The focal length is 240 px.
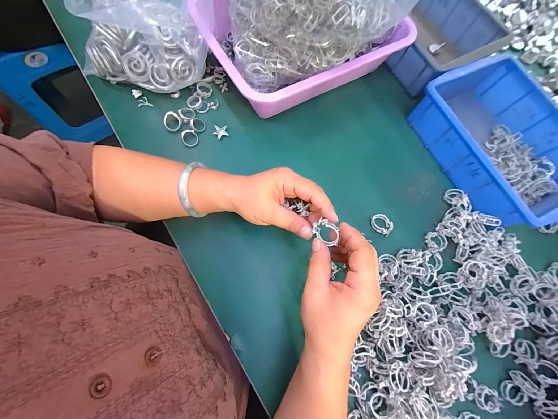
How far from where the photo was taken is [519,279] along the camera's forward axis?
1.063ft

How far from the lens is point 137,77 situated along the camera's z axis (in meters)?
0.354

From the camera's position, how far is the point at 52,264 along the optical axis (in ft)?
0.557

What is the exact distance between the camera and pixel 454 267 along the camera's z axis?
0.340 metres

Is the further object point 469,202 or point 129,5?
point 469,202

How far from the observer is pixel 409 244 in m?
0.347

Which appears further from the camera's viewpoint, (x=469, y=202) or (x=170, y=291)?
(x=469, y=202)

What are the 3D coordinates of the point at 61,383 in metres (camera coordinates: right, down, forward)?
(-0.133, 0.106, 0.146)

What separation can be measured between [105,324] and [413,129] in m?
0.492

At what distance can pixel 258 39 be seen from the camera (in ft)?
1.054

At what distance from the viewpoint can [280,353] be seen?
29.4cm

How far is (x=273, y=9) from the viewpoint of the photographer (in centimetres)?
25.4

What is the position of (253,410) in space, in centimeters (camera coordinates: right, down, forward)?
(-4.2, 33.0, 39.2)

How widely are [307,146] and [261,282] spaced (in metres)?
0.218

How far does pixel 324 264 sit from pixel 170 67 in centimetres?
34.6

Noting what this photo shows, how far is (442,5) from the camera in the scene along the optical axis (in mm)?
456

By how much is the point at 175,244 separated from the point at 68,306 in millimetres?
152

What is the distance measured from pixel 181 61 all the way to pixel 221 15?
11.3cm

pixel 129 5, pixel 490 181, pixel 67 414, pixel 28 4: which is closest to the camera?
pixel 67 414

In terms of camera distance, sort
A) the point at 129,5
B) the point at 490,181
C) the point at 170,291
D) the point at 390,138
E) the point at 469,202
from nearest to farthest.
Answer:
the point at 170,291
the point at 129,5
the point at 490,181
the point at 469,202
the point at 390,138

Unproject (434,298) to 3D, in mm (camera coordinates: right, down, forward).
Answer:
(210, 120, 321)

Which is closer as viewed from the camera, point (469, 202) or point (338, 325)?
point (338, 325)

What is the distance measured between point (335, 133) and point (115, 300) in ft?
1.186
